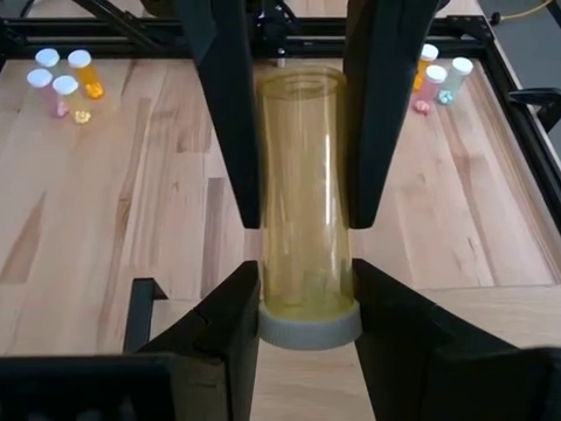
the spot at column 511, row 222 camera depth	17in
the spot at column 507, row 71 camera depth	22in
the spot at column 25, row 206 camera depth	17in
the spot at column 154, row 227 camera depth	17in
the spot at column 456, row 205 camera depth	18in
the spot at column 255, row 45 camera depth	22in
